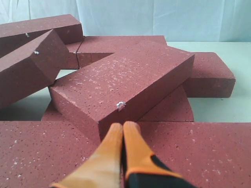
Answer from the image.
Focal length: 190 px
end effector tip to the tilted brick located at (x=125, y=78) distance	0.182m.
